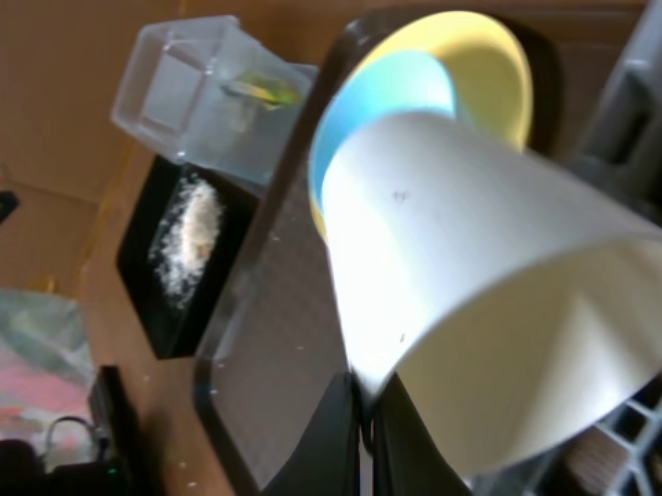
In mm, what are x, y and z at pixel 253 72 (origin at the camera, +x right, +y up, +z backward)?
(-66, 151, -388)

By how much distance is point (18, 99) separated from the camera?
789mm

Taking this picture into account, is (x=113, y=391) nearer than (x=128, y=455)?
No

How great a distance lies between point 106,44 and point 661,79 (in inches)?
35.83

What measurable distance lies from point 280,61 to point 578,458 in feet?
1.222

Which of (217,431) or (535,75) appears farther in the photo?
(217,431)

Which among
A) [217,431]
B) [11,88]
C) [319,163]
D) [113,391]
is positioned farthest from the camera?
[11,88]

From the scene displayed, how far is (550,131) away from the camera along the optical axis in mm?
244

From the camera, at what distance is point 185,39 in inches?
21.72

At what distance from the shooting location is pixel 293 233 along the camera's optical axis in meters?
0.407

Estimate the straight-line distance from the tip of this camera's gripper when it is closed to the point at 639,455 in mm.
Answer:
147

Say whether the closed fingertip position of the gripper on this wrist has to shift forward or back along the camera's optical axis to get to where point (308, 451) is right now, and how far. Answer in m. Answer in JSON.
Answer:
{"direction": "back", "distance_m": 0.032}

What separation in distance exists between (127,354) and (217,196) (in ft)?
0.945

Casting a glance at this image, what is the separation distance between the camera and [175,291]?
1.866ft

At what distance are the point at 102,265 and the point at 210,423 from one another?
53.9 centimetres

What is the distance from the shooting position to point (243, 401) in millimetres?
409

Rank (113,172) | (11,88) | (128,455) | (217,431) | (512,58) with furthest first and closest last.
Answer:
(113,172), (11,88), (128,455), (217,431), (512,58)

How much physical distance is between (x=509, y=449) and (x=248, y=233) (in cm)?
34.7

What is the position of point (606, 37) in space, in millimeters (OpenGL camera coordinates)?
(149, 114, -232)

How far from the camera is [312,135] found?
42.1 cm

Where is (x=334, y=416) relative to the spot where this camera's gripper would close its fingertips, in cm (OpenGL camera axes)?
(-0.5, 0.7, 2.2)

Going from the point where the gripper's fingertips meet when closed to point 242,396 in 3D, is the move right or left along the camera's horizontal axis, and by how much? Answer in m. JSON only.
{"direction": "left", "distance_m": 0.086}

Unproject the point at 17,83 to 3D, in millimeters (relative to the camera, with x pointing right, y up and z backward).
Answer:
(-528, 278, -779)

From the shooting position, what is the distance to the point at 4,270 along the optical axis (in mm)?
893

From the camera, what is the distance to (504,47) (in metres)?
0.261

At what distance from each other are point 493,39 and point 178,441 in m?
0.478

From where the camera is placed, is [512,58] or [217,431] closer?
[512,58]
